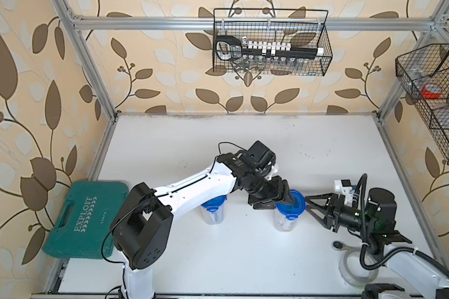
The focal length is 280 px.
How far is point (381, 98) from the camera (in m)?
1.187
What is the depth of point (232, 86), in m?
1.153
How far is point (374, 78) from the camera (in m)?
1.110
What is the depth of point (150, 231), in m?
0.468
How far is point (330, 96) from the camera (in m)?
1.185
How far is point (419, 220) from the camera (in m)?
0.937
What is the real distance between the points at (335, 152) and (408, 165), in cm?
29.0
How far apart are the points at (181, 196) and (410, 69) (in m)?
0.813
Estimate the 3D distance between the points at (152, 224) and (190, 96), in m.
0.793
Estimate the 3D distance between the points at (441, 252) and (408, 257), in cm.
47.8
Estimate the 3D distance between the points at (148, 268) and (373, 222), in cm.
51.8
